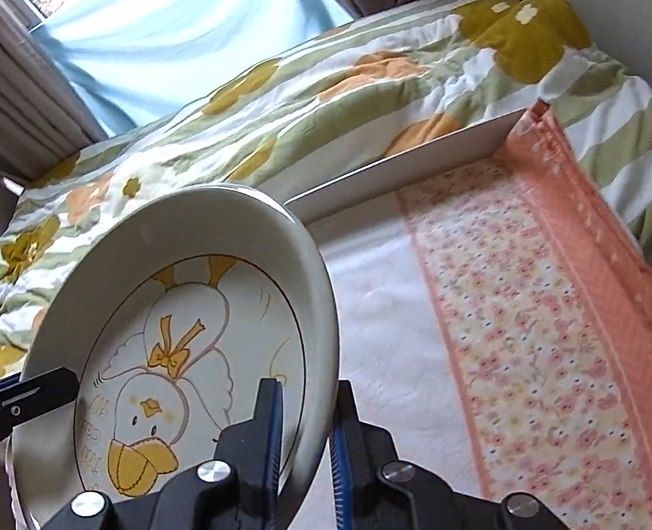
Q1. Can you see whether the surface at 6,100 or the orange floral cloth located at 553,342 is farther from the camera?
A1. surface at 6,100

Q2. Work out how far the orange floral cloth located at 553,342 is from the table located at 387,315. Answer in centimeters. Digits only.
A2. 12.8

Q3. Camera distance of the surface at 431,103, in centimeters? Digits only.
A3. 69.3

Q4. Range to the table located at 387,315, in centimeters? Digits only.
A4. 31.0

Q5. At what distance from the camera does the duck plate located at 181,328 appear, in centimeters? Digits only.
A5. 15.7

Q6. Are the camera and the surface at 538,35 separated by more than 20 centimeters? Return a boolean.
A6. true

